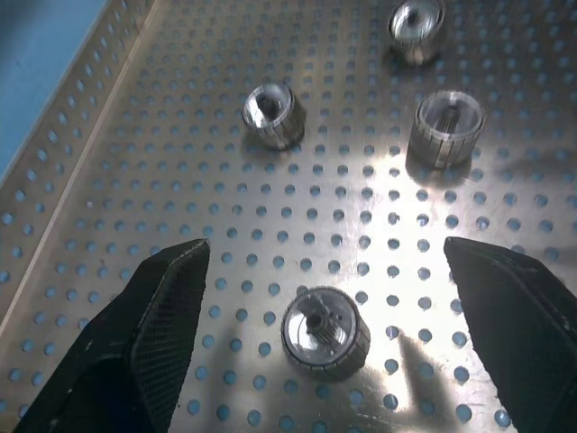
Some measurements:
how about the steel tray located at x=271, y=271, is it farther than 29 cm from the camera no
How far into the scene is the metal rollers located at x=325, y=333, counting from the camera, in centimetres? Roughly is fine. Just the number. 16
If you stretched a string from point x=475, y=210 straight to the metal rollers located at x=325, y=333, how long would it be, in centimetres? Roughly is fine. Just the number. 10
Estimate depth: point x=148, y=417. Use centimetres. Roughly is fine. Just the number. 6
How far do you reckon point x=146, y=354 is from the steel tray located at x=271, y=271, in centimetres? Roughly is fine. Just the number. 12
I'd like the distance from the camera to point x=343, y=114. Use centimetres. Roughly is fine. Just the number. 22
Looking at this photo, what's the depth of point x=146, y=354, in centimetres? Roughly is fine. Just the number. 6
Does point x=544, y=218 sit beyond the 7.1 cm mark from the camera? yes
